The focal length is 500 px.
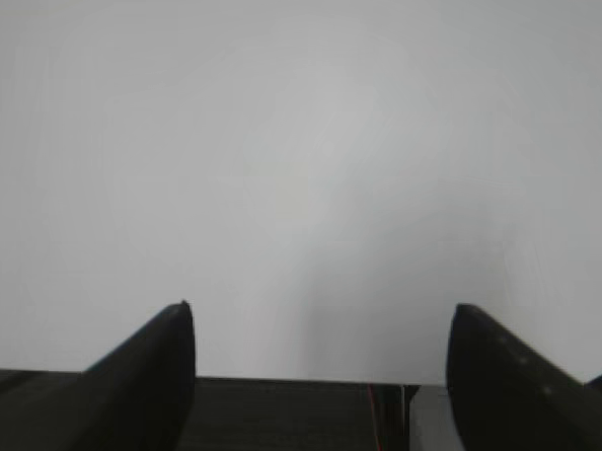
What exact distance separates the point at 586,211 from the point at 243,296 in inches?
7.40

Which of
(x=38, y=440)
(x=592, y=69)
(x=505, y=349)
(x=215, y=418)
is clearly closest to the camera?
(x=38, y=440)

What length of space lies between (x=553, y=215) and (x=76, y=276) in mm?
267

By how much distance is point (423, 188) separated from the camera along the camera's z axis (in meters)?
0.269

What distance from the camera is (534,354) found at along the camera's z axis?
9.4cm

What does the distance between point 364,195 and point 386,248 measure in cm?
3.2

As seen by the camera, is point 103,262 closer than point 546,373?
No

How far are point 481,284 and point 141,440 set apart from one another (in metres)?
0.216

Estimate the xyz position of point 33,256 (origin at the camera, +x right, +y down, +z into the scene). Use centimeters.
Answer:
(-15.6, 1.8, 29.8)

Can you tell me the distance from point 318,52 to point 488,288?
159mm

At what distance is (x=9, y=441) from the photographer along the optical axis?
0.217 ft

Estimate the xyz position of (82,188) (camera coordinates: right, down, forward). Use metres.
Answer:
(-0.127, -0.022, 0.294)

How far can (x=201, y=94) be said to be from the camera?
285 millimetres

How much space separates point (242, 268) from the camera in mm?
282

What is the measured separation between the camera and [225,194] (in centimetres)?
28.3

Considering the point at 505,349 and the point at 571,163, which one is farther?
the point at 571,163

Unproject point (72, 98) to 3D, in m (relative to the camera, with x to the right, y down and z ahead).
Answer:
(-0.134, -0.074, 0.295)

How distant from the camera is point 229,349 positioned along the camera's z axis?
283 millimetres

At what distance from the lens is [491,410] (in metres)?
0.096

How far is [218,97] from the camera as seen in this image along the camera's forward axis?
28.3 centimetres

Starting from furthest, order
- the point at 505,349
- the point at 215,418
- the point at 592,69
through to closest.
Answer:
the point at 215,418 > the point at 592,69 > the point at 505,349

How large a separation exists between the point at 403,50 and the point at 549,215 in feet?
0.386

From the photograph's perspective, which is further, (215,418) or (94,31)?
(215,418)
